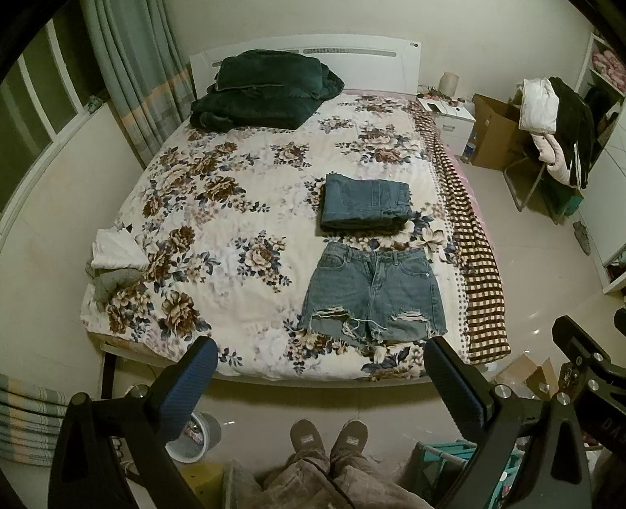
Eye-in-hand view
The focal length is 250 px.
Query: Range to the floral bed at [235, 239] (millimeters)? Leave out the unit. If something is missing from the image, reply 'absent'.
Result: 853
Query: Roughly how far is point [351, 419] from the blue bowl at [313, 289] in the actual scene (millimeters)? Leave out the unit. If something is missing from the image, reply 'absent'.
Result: absent
Query: At which pixel can you see a dark green folded blanket, and how far away, in millimeters? If something is missing from the image, reply 'absent'.
Result: [264, 92], 1194 millimetres
